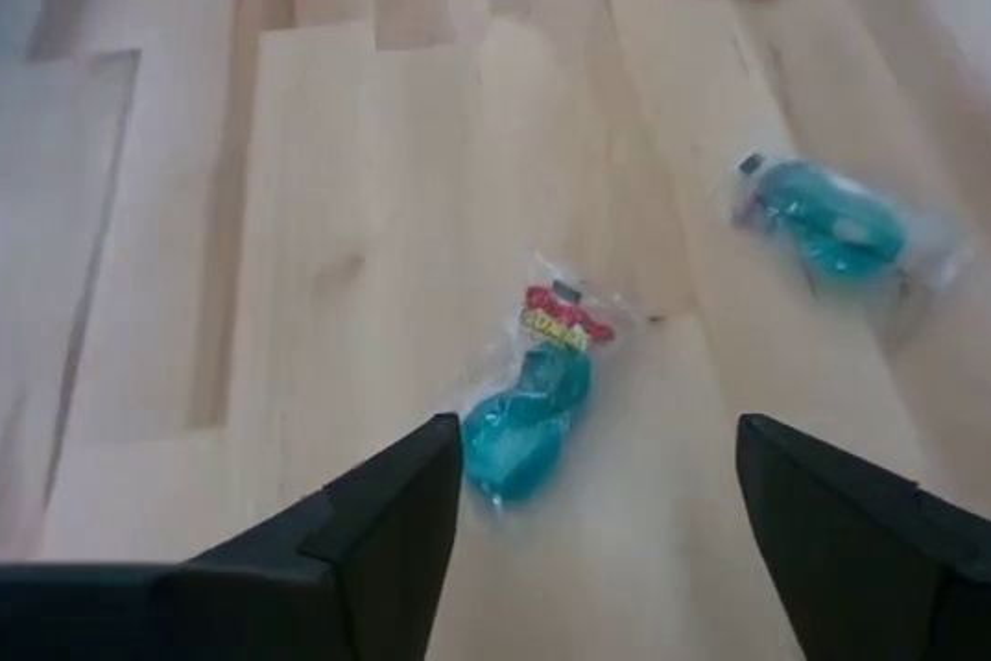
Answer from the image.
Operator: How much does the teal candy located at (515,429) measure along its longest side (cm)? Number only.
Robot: 4.1
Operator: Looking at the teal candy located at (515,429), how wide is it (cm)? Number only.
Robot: 2.1
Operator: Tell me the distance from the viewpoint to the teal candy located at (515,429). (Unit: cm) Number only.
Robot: 14.4
